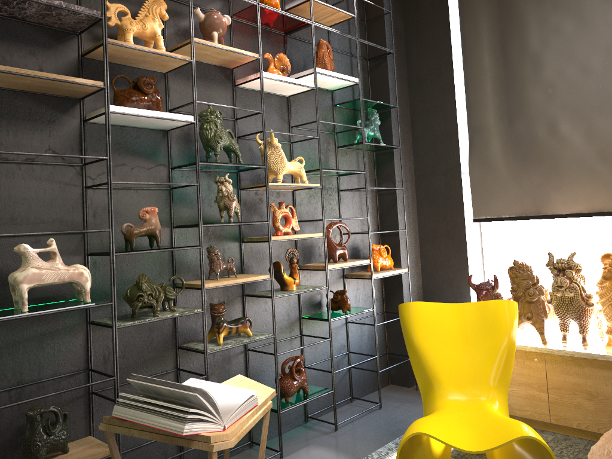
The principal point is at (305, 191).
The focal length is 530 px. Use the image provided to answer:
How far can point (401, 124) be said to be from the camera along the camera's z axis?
451 cm

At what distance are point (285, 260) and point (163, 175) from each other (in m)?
1.08

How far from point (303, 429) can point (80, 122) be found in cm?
240

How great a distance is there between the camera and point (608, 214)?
3559 millimetres

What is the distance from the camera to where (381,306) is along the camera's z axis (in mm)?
4378

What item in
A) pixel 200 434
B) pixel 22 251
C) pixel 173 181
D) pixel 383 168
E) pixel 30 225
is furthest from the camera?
pixel 383 168

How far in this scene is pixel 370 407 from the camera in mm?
3735

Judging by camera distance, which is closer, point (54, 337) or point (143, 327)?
point (54, 337)

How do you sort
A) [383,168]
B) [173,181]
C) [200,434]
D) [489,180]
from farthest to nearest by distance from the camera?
[383,168]
[489,180]
[173,181]
[200,434]

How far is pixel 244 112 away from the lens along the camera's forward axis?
11.4 ft

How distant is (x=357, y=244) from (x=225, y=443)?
234cm

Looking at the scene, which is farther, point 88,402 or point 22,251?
point 88,402

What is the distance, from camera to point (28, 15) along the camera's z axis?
2.46 metres

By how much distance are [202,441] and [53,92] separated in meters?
1.73

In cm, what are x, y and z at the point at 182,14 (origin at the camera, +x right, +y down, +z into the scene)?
(-74, -107, 318)

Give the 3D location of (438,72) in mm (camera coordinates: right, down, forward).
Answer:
(1115, -994, 4431)

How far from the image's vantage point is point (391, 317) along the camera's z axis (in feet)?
14.4

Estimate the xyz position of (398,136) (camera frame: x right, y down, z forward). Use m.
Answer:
(0.76, -0.45, 4.31)

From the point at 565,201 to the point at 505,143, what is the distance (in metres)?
0.62

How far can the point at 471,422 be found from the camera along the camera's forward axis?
100 inches

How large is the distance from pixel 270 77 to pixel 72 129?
1226 mm

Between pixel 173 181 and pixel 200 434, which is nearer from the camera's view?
pixel 200 434

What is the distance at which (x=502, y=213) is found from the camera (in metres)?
4.06
